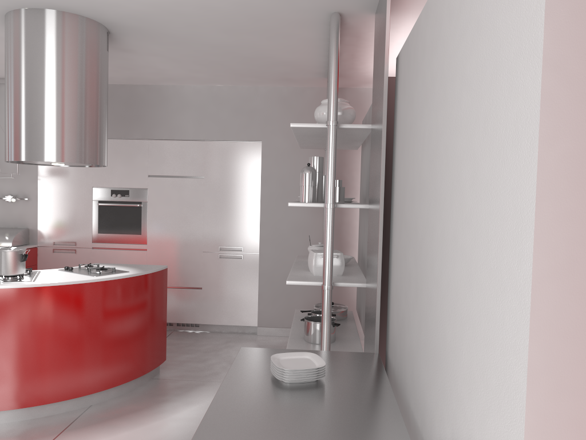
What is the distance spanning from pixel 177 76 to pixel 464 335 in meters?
4.29

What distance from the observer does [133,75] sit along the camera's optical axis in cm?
491

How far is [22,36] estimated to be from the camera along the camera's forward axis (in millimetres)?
3184

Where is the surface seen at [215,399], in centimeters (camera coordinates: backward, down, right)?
(-196, 69, -30)

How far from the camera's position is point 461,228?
51.9 inches

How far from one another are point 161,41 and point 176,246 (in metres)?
2.27

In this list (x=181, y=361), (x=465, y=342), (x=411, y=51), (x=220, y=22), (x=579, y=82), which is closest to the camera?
(x=579, y=82)

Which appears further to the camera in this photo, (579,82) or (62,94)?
(62,94)

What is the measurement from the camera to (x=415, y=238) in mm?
1949

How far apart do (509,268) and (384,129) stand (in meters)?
1.66

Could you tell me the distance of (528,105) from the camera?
909mm

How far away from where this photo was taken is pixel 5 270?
10.6 feet

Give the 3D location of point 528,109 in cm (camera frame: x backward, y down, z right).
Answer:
(-91, -20, 42)

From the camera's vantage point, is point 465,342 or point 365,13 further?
point 365,13

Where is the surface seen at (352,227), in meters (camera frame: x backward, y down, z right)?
(-5.26, 0.08, 0.61)

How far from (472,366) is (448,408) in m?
0.27

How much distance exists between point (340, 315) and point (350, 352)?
5.87 ft

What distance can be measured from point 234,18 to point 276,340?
3184mm

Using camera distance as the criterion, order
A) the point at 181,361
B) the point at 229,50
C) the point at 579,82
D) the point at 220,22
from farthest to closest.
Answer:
1. the point at 181,361
2. the point at 229,50
3. the point at 220,22
4. the point at 579,82

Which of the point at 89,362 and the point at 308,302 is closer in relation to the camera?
the point at 89,362

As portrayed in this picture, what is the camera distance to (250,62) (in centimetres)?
431

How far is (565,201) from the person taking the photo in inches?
34.1

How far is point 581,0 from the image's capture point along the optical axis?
849 mm
